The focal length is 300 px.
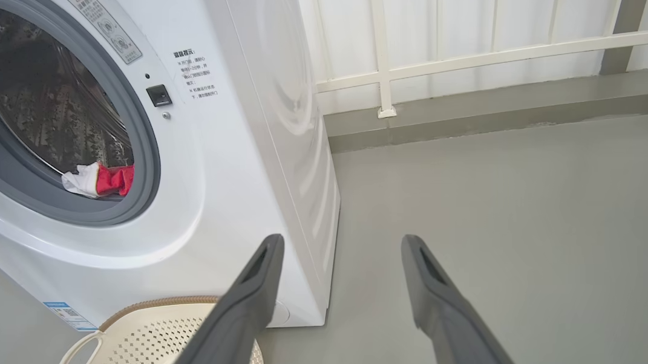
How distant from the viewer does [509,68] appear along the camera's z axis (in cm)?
105.2

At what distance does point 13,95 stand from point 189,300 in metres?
0.420

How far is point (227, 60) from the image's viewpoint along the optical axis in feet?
0.962

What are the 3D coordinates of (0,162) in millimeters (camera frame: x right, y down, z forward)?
(-476, -29, 433)

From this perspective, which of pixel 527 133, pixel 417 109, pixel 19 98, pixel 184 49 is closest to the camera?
pixel 184 49

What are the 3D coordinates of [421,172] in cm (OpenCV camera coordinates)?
(28.6, -2.8, 87.6)

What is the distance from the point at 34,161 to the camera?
47.7 centimetres

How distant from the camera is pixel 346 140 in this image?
1049mm

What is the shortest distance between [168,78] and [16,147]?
35.1 centimetres

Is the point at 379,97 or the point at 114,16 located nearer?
the point at 114,16

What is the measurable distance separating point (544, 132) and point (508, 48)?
317 mm

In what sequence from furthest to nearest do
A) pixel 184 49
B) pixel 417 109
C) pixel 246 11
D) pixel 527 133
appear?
1. pixel 417 109
2. pixel 527 133
3. pixel 246 11
4. pixel 184 49

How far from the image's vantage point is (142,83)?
0.323 metres

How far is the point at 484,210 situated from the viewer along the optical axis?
690mm

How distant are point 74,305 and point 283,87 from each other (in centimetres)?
58.1

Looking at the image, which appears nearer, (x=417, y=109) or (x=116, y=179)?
(x=116, y=179)

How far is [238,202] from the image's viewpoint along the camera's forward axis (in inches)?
14.83

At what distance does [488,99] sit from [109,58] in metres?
1.085

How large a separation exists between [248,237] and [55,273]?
385 mm

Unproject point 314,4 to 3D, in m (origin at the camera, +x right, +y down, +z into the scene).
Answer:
(-0.029, -0.562, 0.966)

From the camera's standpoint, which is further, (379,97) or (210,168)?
(379,97)

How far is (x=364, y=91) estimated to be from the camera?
1099 mm

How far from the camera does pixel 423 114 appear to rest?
105.6 cm
